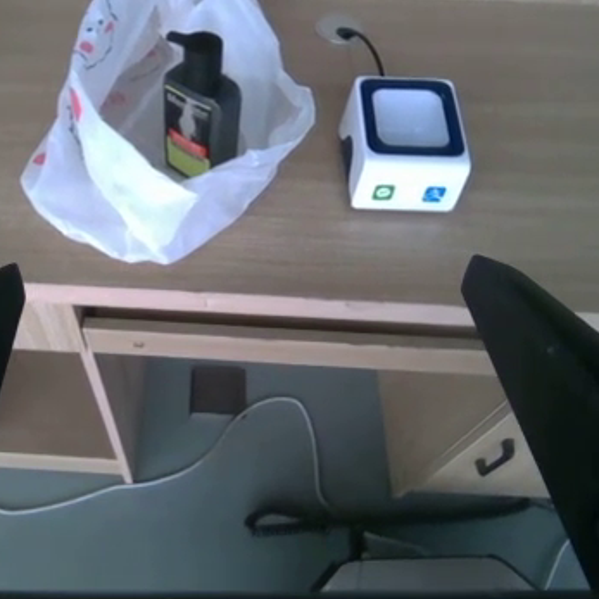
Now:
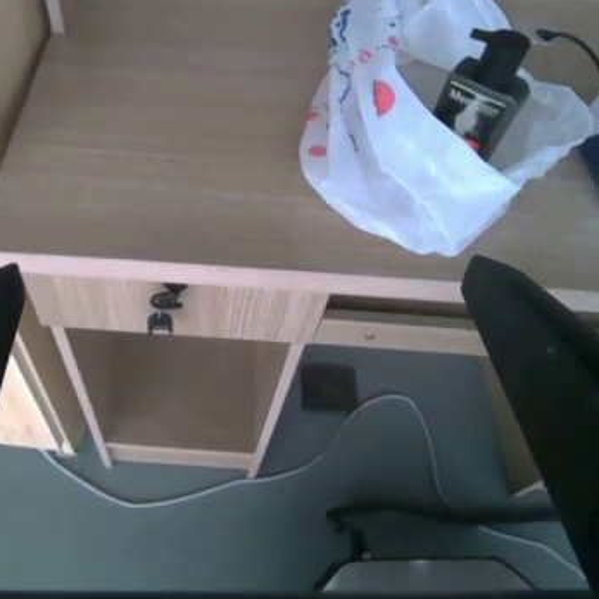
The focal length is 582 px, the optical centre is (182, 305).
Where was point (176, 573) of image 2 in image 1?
[44, 581]
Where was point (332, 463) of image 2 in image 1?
[213, 467]
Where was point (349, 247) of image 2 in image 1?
[66, 257]
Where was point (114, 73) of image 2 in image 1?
out of view
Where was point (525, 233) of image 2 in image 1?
[261, 239]
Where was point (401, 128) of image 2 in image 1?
[90, 137]
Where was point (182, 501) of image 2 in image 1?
[57, 507]
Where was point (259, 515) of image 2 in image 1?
[134, 520]
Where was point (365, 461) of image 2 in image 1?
[246, 465]
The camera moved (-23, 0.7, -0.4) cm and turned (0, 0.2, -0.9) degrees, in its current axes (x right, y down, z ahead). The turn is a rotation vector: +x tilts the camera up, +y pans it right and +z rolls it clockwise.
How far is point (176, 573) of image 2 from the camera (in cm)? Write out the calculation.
In image 1: (44, 581)
Lens distortion: small
Without the rotation = (44, 581) rotated by (0, -0.2, 0.9) degrees = (38, 579)
Shift in x = 38 - 176 = -138 px
Pixels from centre = 38 - 182 = -144 px
Depth = (focal length * move right - pixels from centre * move ahead) / shift = (582 * (-23) - (-144) * (-0.4)) / (-138) = (-13386 - 57.6) / (-138) = -13443.6 / (-138) = 97.4 cm
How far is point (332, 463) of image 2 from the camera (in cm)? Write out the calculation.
In image 1: (213, 467)
Lens distortion: small
Without the rotation = (213, 467) rotated by (0, -0.2, 0.9) degrees = (208, 467)
Shift in x = 208 - 332 = -124 px
Pixels from centre = 208 - 182 = 26 px
Depth = (focal length * move right - pixels from centre * move ahead) / shift = (582 * (-23) - 26 * (-0.4)) / (-124) = (-13386 - (-10.4)) / (-124) = -13375.6 / (-124) = 107.9 cm
